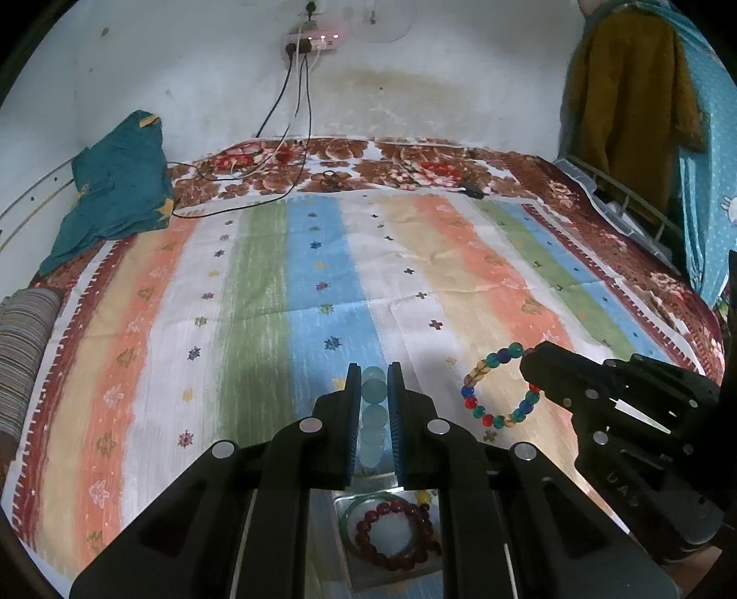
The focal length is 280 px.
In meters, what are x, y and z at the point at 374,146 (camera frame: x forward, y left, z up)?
(0.852, -0.004, 0.531)

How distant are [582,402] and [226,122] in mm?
1095

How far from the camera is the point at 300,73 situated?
26.59 inches

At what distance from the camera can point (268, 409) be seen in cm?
27.9

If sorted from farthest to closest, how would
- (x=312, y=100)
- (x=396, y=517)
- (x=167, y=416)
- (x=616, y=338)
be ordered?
1. (x=312, y=100)
2. (x=616, y=338)
3. (x=167, y=416)
4. (x=396, y=517)

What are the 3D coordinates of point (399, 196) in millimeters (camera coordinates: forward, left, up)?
(710, -68, 283)

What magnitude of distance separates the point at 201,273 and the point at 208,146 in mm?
666

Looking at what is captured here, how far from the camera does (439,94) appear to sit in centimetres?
80.7

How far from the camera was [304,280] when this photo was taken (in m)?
0.44

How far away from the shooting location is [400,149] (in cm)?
86.3

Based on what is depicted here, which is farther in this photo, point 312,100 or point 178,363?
point 312,100

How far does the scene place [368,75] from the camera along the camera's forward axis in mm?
725

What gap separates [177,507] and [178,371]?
321mm

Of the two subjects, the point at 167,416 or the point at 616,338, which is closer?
the point at 167,416

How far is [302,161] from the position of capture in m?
0.80

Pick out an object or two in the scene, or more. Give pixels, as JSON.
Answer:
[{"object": "pale blue bracelet", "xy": [373, 415]}]

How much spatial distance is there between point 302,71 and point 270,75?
10.7 cm

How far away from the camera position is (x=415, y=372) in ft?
1.09
